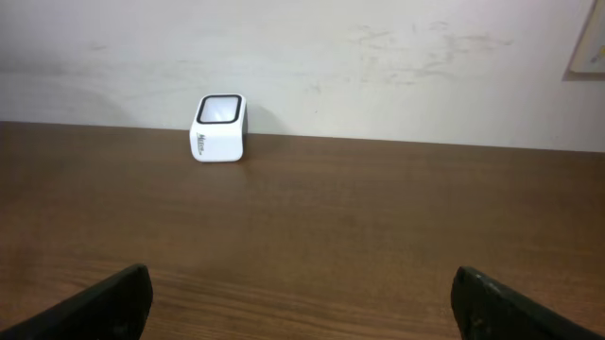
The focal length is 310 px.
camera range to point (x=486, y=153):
55.7 cm
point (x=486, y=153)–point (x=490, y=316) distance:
56.7 cm
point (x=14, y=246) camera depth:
36.3 cm
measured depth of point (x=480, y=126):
56.9 cm
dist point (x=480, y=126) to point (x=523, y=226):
25.0 cm
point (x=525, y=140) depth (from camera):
56.7 cm
